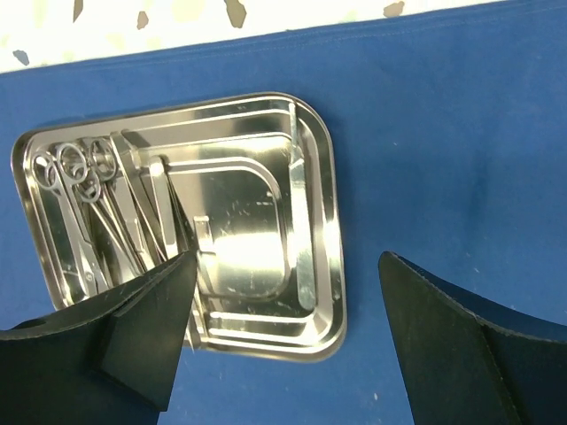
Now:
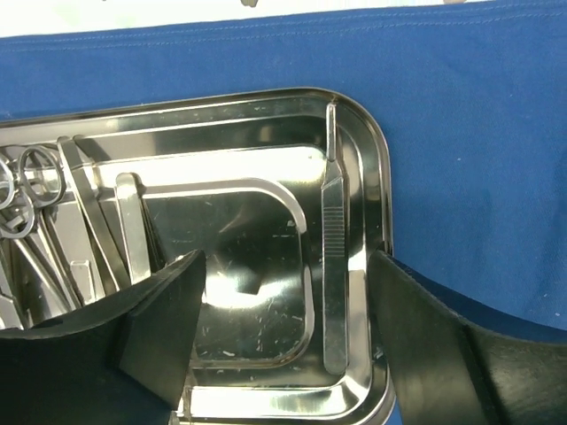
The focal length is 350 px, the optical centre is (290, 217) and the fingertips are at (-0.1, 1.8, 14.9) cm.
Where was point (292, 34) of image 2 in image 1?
[267, 50]
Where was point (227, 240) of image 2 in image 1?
[225, 206]
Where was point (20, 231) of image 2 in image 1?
[93, 197]
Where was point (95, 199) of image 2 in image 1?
[137, 175]
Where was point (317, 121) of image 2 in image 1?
[283, 116]
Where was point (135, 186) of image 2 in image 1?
[163, 166]
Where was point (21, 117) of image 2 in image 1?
[90, 118]
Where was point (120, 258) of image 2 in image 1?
[155, 217]
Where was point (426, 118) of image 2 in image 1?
[366, 111]
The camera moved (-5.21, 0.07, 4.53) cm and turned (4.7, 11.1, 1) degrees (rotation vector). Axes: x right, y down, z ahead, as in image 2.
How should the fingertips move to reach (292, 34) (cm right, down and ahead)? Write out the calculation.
In image 1: (267, 50)
Lens distortion: small
With the camera's turn undone = (267, 50) rotated by (-4.7, -11.1, -1) degrees = (196, 80)
Shift in x = 196 − 292 = -96 px
Pixels from centre = 196 − 290 = -94 px
Depth = (focal length × move right − pixels from centre × move ahead) / shift = (350 × (-5.21) − (-94) × 4.53) / (-96) = (-1823.5 − (-425.82)) / (-96) = -1397.68 / (-96) = 14.6 cm
Right of the camera = (x − centre x) × depth / focal length = (292 − 290) × 14.6 / 350 = 0.1 cm
Down from the camera = (y − centre y) × depth / focal length = (34 − 217) × 14.6 / 350 = -7.6 cm
Offset = (right, down, depth) − fingertips = (0.1, -7.6, 14.6) − (-0.1, 1.8, 14.9) = (0.2, -9.4, -0.3) cm
Would closing now pinch that exact spot? no
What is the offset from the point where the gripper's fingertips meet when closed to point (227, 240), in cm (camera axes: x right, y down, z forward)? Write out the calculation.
In image 1: (225, 206)
Lens distortion: small
With the camera's turn undone = (225, 206) rotated by (-4.7, -11.1, -1) degrees = (151, 237)
Shift in x = 151 − 227 = -76 px
Pixels from centre = 151 − 290 = -139 px
Depth = (focal length × move right − pixels from centre × move ahead) / shift = (350 × (-5.21) − (-139) × 4.53) / (-76) = (-1823.5 − (-629.67)) / (-76) = -1193.83 / (-76) = 15.7 cm
Right of the camera = (x − centre x) × depth / focal length = (227 − 290) × 15.7 / 350 = -2.8 cm
Down from the camera = (y − centre y) × depth / focal length = (240 − 217) × 15.7 / 350 = 1.0 cm
Offset = (right, down, depth) − fingertips = (-2.8, 1.0, 15.7) − (-0.1, 1.8, 14.9) = (-2.7, -0.8, 0.8) cm
Would closing now pinch that exact spot? maybe
